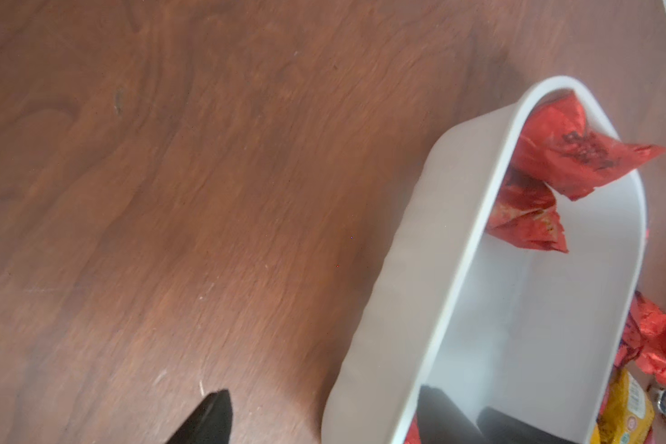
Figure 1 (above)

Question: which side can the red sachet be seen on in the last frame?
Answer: Right.

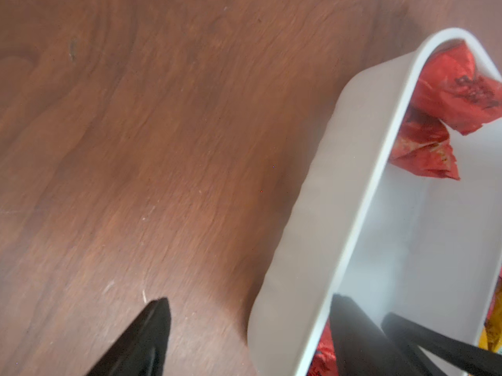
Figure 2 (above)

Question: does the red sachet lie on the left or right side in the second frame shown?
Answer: Right.

